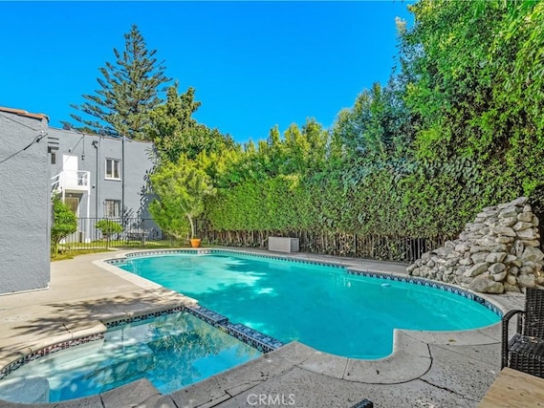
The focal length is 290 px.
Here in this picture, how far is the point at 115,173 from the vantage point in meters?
20.5

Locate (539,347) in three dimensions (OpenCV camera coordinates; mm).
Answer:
(2106, 1129, 2201)

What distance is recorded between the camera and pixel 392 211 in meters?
9.38

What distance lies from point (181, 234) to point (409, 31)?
48.7 feet

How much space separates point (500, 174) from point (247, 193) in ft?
35.9

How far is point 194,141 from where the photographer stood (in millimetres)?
21442

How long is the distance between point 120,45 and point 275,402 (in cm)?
3826

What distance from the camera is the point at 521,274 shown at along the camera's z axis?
560 centimetres

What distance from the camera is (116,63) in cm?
3136

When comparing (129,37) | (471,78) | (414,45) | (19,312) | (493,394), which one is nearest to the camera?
(493,394)

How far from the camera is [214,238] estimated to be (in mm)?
18519

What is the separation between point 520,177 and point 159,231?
2065cm

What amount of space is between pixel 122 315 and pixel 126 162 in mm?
18625

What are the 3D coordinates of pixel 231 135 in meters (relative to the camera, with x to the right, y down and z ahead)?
(-3.78, -6.50, 27.34)

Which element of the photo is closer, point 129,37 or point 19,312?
point 19,312

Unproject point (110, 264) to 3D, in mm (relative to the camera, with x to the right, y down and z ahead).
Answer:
(-5857, 2192, 10619)

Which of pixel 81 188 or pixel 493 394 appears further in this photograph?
pixel 81 188

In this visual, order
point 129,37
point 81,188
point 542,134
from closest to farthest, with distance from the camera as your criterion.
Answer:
point 542,134, point 81,188, point 129,37

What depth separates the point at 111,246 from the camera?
52.3ft

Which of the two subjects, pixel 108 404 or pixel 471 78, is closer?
pixel 108 404

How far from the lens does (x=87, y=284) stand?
6.86 meters

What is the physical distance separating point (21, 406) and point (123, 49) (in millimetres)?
37285

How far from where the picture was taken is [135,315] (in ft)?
15.4
